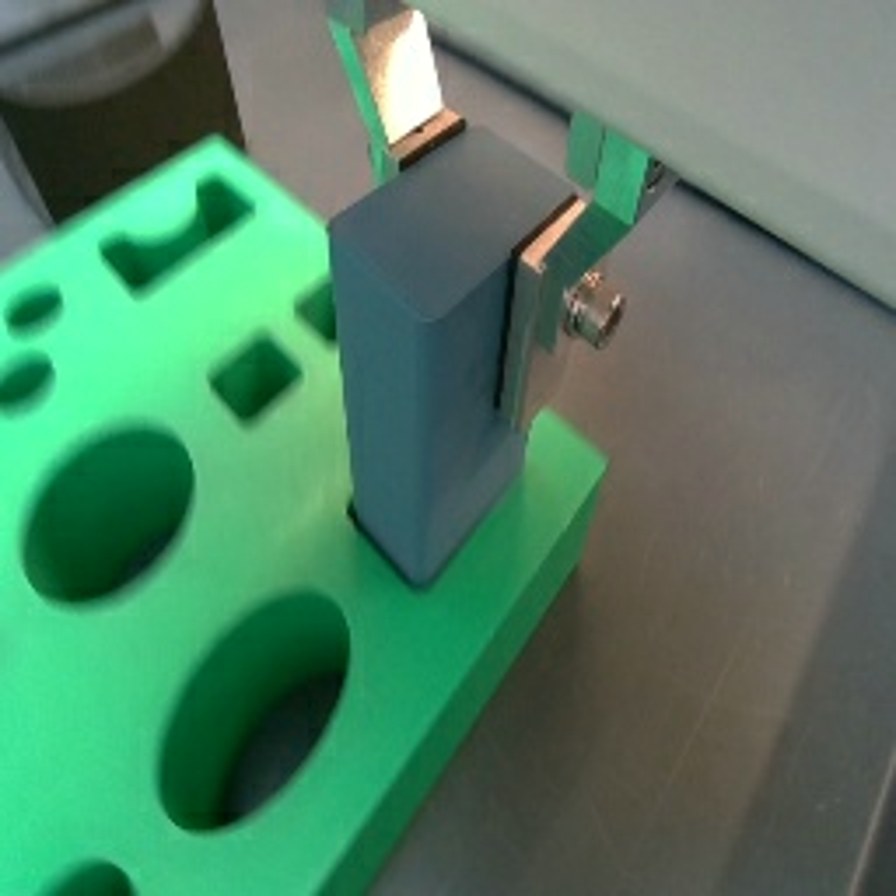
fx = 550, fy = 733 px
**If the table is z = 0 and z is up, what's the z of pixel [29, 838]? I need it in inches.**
2.0

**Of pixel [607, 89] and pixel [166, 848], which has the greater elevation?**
pixel [607, 89]

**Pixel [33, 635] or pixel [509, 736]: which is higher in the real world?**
pixel [33, 635]

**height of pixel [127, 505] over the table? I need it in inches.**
0.8

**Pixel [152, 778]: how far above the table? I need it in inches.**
2.0

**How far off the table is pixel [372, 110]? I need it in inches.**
5.2

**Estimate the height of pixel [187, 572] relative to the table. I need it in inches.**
2.0

